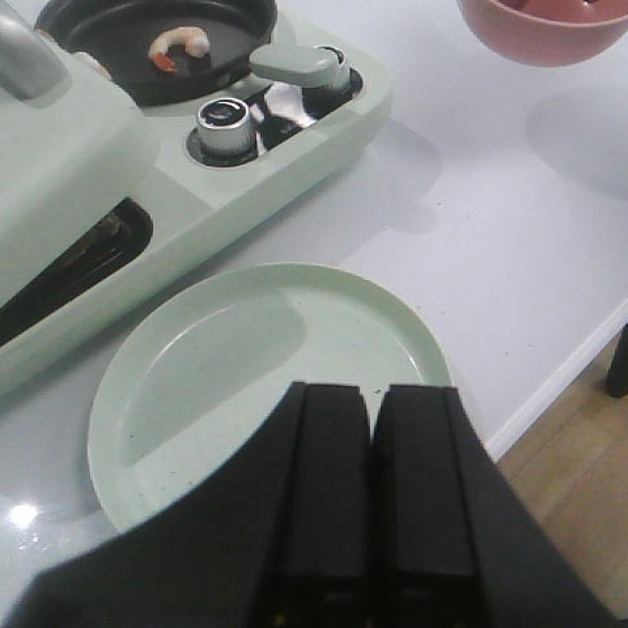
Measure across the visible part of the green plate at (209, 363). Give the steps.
True size ≈ 17.7 cm
Opposite edges: (89, 437), (400, 302)
Size in pixels = √((400 - 89)² + (437 - 302)²) = 339 px
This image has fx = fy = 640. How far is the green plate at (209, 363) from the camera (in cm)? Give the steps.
Depth = focal length · true size / size in pixels = 640 · 17.7 / 339 = 33.4 cm
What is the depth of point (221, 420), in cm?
34.1
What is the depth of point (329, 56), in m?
0.381
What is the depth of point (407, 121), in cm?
51.1
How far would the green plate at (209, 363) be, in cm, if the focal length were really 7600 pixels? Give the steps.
Depth = focal length · true size / size in pixels = 7600 · 17.7 / 339 = 396.8 cm
